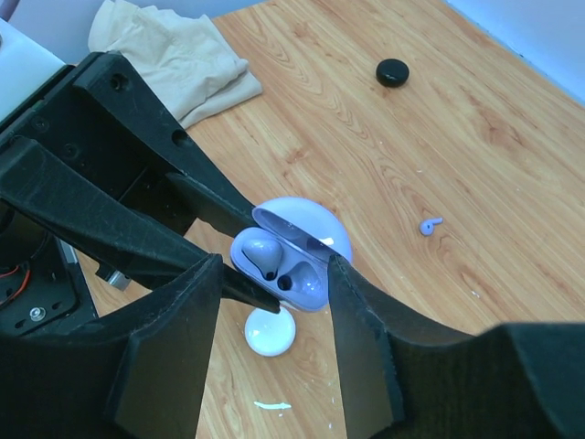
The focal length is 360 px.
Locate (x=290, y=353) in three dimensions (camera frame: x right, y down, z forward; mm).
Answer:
(0, 134, 349)

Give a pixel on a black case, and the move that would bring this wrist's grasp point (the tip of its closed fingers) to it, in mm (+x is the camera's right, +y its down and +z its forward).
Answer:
(394, 70), offset (162, -237, 376)

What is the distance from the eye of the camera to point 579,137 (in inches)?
19.58

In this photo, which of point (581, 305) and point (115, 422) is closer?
point (115, 422)

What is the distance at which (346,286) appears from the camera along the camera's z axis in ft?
0.35

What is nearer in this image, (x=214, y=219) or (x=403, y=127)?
(x=214, y=219)

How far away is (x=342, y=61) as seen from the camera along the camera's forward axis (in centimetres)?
55.8

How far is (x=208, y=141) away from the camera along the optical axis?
18.65 inches

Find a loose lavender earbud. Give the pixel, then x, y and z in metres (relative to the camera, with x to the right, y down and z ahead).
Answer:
(430,223), at (0.162, 0.007, 0.411)

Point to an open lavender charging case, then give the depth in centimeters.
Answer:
[284, 269], 15.1 centimeters

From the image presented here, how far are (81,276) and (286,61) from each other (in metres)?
0.41

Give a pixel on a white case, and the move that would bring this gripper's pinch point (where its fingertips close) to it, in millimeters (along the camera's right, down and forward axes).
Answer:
(269, 331), offset (-13, 90, 192)

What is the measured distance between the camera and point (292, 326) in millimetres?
346

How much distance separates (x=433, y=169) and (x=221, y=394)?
36.4cm

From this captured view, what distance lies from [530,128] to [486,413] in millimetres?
587

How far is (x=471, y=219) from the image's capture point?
429mm

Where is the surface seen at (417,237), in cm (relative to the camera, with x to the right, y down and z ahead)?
(14.9, 2.4, 41.5)

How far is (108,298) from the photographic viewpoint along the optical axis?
1.213 feet

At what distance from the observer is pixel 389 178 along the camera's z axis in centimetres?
45.4

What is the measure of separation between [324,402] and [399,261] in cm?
16.9

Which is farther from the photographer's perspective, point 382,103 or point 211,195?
point 382,103
